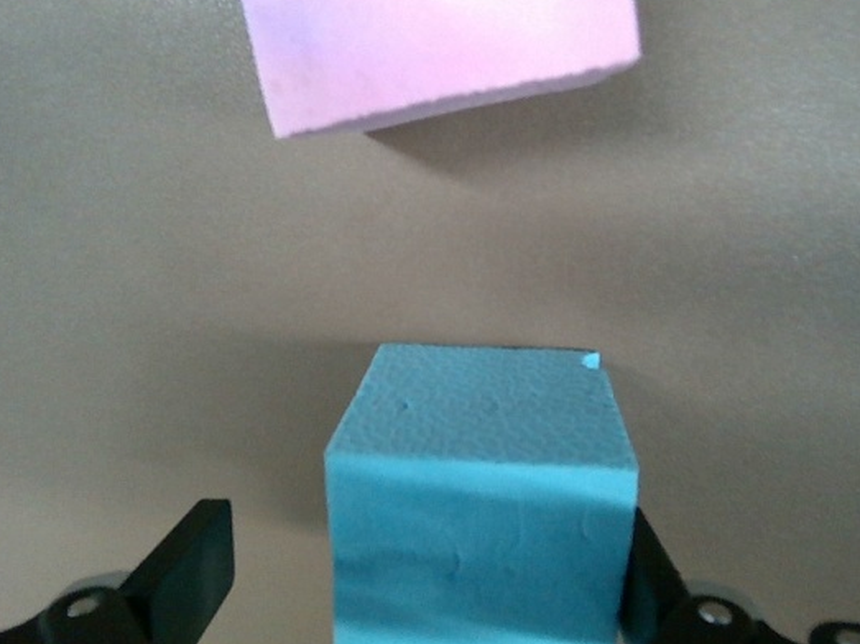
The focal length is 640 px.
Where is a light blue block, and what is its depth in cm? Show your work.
Location: (482, 467)
Edges: (329, 515), (632, 515)
Apparent span = 632 - 329 = 303 px
True span: about 5.7 cm
Depth = focal length * true span / apparent span = 640 * 5.7 / 303 = 12.0 cm
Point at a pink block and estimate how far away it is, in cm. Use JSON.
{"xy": [395, 10], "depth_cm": 9.6}
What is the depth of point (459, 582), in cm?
12.5
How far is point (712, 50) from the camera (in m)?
0.148
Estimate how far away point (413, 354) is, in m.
0.167
